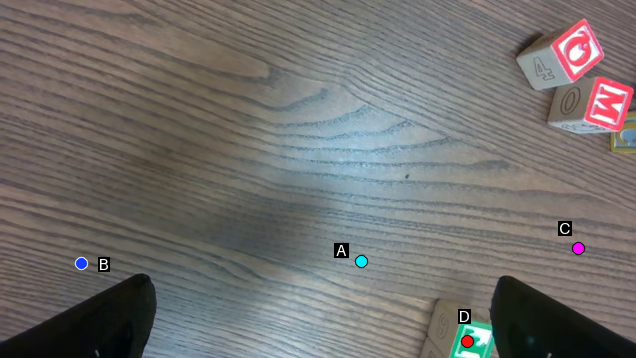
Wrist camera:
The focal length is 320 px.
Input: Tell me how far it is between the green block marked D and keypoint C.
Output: Around 5.1 in, point to point.
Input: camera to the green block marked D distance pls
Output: I'd estimate 8.5 in.
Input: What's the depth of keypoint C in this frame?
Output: Approximately 10.1 in.
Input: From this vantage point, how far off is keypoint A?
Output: Looks like 9.0 in.
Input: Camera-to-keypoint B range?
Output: Around 7.9 in.
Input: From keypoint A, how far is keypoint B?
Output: Estimated: 7.1 in.
